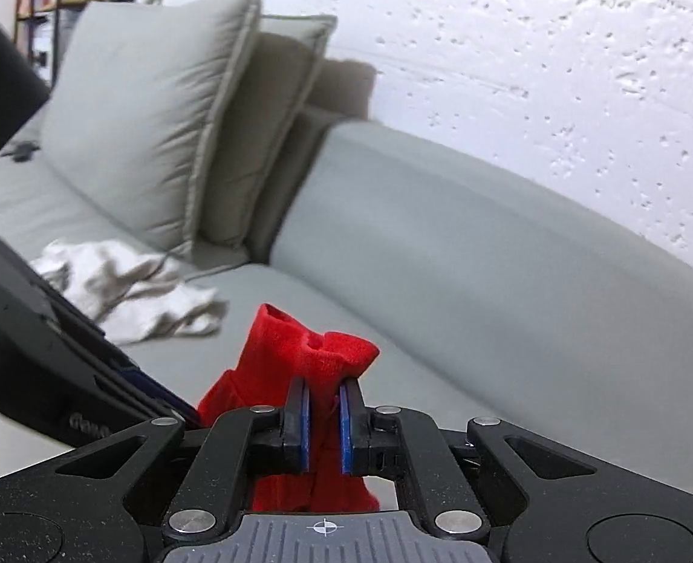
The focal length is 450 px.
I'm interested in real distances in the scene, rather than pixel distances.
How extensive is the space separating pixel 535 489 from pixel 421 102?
741 millimetres

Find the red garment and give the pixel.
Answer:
(314, 354)

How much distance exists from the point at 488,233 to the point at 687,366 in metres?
0.311

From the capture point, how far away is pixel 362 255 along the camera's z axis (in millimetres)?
693

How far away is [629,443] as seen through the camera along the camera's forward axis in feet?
1.456

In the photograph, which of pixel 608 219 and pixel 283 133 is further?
pixel 283 133

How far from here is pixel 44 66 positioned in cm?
134.9

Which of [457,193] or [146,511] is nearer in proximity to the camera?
[146,511]

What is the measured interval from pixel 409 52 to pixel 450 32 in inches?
3.34

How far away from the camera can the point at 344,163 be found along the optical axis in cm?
73.1

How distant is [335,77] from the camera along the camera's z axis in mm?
818

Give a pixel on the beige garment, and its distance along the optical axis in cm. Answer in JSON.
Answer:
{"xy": [126, 286], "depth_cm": 54.8}

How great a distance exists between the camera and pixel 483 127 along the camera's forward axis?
2.164ft

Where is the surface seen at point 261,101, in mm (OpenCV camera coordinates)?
(-141, -302, 713)

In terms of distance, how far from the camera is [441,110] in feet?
2.294

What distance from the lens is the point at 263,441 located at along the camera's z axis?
3.43 inches

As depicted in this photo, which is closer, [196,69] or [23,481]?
[23,481]

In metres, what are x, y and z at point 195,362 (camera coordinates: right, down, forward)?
(-0.179, 0.096, 0.511)

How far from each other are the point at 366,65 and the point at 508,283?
1.574ft
